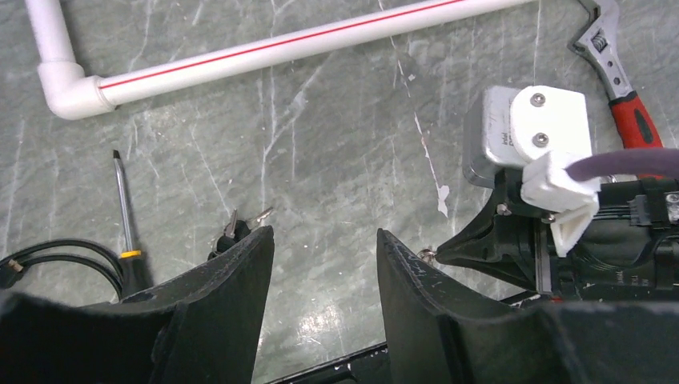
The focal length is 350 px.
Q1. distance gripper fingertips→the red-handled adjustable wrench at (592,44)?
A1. 40.3 centimetres

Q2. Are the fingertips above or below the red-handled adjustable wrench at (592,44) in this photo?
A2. below

